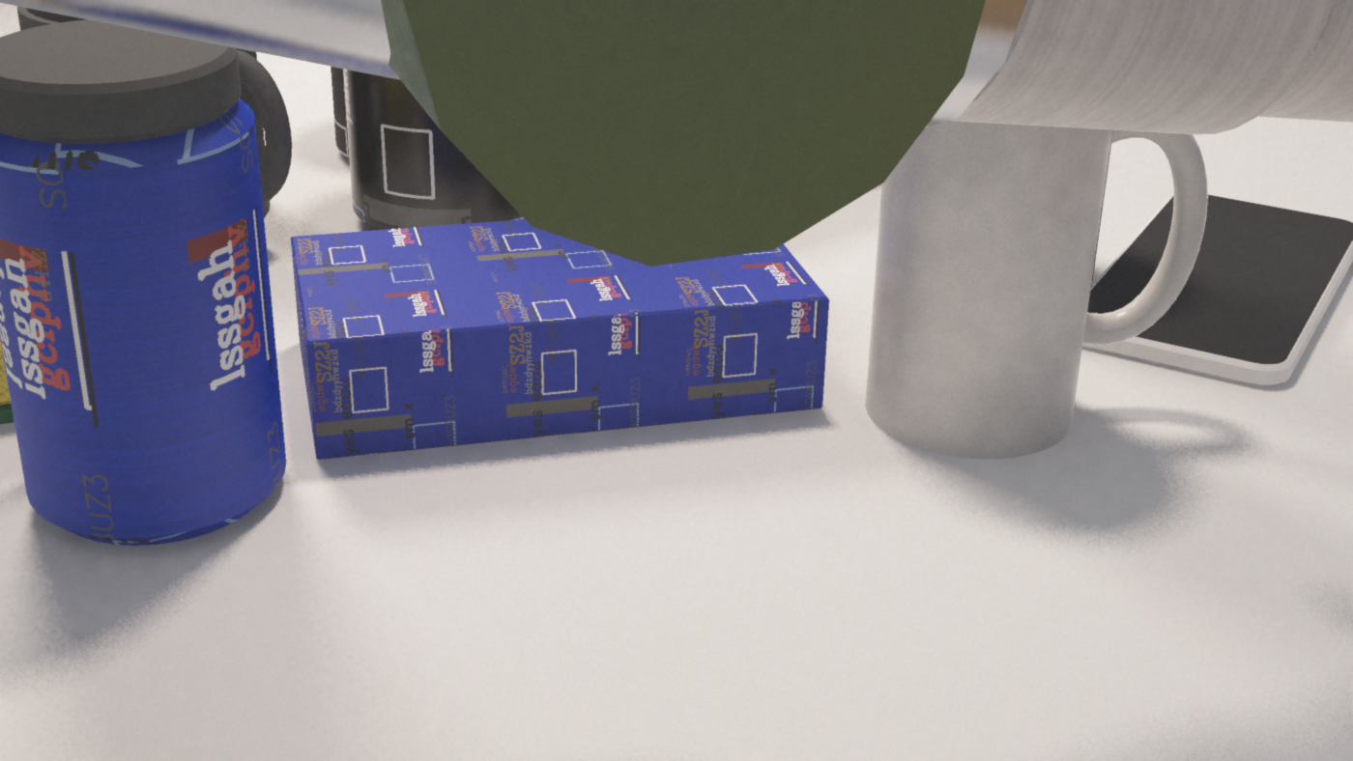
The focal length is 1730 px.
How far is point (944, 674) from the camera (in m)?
0.426
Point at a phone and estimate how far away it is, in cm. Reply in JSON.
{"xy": [1233, 290], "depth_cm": 62.6}
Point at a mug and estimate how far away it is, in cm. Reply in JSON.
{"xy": [1004, 281], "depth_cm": 49.9}
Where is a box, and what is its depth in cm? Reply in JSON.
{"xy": [540, 337], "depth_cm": 51.7}
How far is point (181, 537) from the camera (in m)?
0.471
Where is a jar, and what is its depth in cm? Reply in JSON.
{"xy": [134, 284], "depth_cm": 43.3}
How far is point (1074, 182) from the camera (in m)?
0.492
